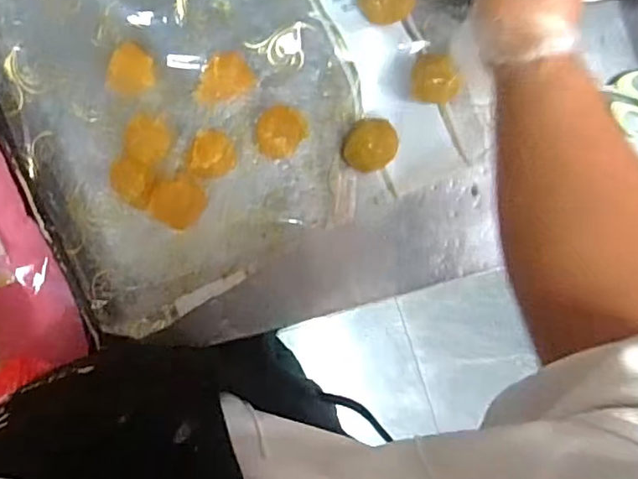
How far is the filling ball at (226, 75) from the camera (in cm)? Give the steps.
Edge pixels: (199, 78), (256, 78)
Actual span ≈ 5.6 cm
Apparent span = 256 − 199 = 57 px
Focal length ≈ 570 px
Distance from the camera = focal length × actual span / apparent span = 570 × 5.6 / 57 = 56.0 cm
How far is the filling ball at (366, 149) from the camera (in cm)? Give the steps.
Edge pixels: (341, 146), (399, 146)
Actual span ≈ 5.6 cm
Apparent span = 399 − 341 = 58 px
Distance from the camera = focal length × actual span / apparent span = 570 × 5.6 / 58 = 55.0 cm
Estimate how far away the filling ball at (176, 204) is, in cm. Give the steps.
Edge pixels: (192, 176), (163, 225)
Actual span ≈ 5.5 cm
Apparent span = √((192 − 163)² + (225 − 176)²) = 57 px
Distance from the camera = focal length × actual span / apparent span = 570 × 5.5 / 57 = 55.0 cm
